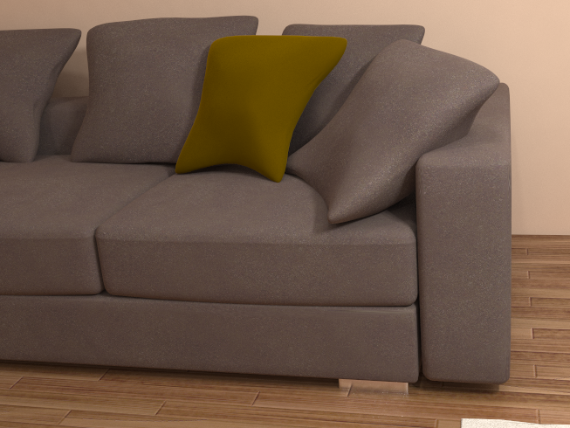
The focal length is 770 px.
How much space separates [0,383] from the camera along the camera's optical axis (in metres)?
2.70

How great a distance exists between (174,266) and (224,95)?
27.4 inches

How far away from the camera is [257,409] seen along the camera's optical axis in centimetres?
240

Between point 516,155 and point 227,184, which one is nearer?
point 227,184

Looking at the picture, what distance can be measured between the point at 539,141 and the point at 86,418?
223cm

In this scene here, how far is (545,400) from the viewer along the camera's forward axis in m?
2.30

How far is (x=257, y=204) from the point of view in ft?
8.16

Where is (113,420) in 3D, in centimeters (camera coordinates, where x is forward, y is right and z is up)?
(242, -52, -63)

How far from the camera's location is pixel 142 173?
304cm

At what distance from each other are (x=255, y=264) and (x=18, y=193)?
1.00 m

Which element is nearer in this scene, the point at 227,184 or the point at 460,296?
the point at 460,296

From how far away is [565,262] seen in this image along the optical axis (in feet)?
10.6

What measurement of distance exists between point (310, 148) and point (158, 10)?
1.47 m

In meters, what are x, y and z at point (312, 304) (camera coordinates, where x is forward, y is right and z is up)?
(2.36, 0.09, -0.27)

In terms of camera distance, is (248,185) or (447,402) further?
(248,185)

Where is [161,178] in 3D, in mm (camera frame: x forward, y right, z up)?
(3010, -477, 137)

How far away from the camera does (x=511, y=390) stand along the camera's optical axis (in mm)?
2362

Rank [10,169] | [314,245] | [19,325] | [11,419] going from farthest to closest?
[10,169], [19,325], [11,419], [314,245]

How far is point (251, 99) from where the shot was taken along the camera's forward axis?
2.69 meters

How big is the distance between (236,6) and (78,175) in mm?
1153

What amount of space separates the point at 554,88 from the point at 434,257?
4.99 feet

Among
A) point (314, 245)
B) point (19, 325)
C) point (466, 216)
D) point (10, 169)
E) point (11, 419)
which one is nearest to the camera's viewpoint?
point (466, 216)

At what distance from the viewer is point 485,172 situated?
209 centimetres
